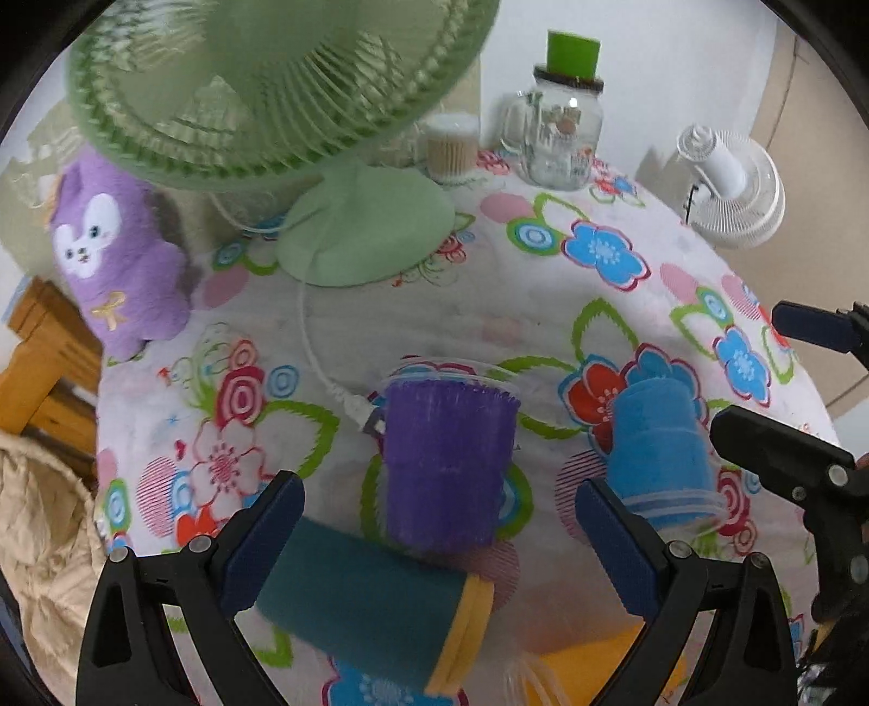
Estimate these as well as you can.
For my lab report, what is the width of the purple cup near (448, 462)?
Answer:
Something like 57 millimetres.
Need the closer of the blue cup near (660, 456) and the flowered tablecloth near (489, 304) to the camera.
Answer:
Should be the blue cup.
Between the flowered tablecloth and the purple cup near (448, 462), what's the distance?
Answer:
Estimated: 144 millimetres.
